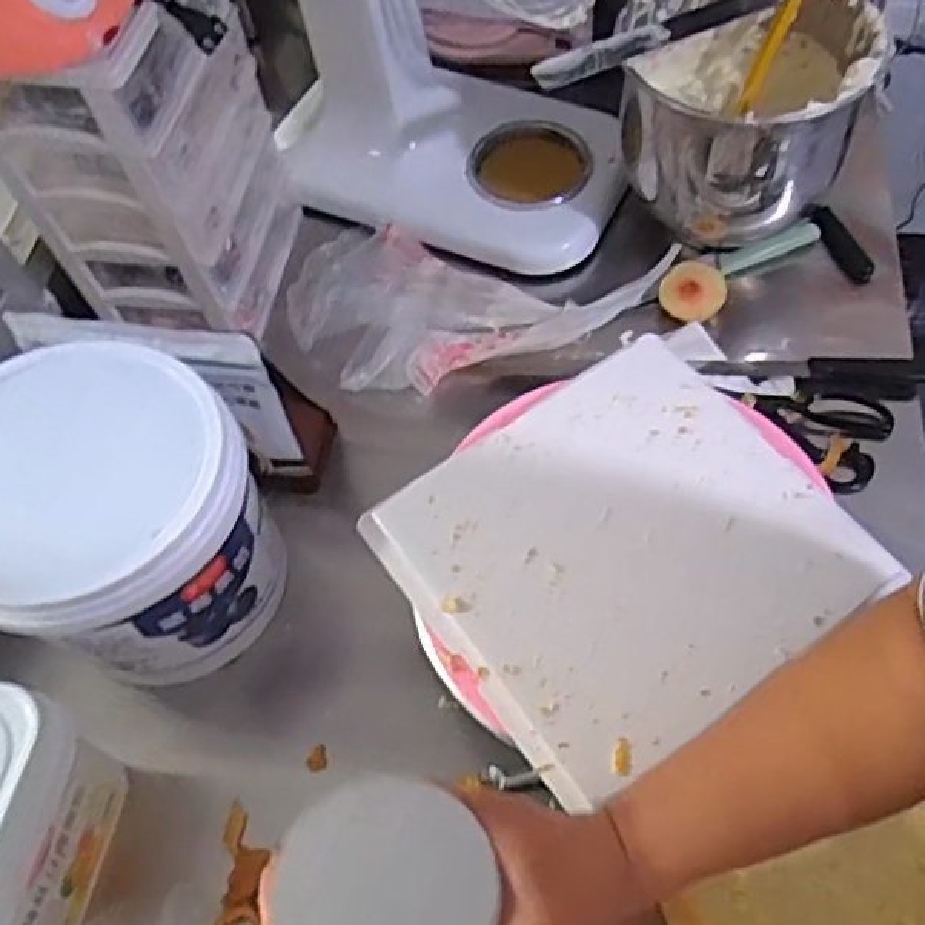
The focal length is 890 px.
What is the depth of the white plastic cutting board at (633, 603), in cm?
58.8
